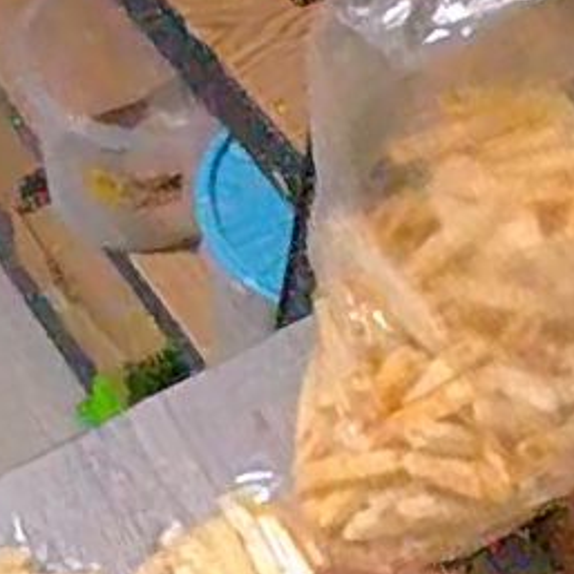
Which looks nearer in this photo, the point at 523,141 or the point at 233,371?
the point at 523,141

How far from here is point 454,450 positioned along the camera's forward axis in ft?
2.079

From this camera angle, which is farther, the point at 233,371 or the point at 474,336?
the point at 233,371

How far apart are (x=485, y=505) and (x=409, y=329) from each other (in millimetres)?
94

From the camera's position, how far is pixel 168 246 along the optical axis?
117.6 centimetres

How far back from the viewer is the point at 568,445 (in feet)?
2.072

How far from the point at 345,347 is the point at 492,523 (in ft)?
0.372

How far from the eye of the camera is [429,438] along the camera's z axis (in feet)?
2.068

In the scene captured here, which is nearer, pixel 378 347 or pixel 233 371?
pixel 378 347

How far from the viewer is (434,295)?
66.3 centimetres

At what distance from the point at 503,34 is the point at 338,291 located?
155 millimetres

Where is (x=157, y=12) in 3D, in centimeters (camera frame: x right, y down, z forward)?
(-8.7, -18.4, 84.2)

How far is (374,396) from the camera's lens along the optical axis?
64.8cm

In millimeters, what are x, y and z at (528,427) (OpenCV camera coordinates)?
(115, 66, 629)

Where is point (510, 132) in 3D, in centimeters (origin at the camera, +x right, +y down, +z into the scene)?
(11.6, -8.1, 67.2)

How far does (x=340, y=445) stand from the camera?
2.195 feet

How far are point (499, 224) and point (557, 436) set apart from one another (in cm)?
10.8

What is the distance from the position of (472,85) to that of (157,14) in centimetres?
27.2

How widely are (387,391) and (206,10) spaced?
314mm

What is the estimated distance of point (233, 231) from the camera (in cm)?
102.5

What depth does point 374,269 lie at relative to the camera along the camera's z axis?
659mm
